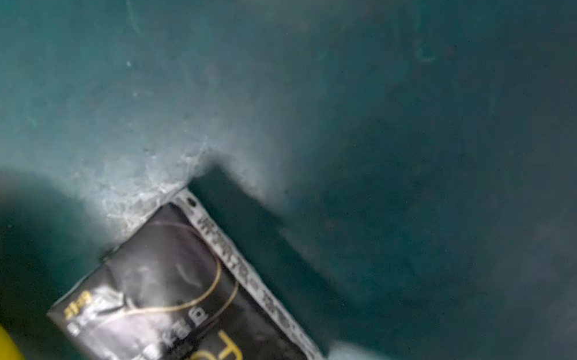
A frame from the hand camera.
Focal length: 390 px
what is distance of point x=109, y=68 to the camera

102 mm

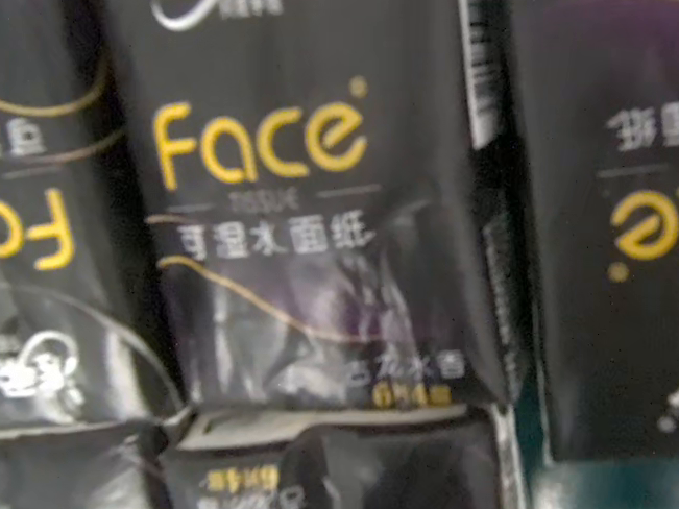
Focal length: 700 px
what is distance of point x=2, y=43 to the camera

90 mm

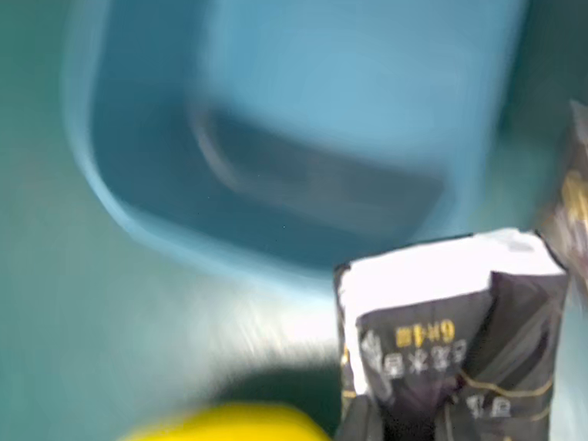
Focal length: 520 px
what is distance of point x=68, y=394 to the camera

330 mm

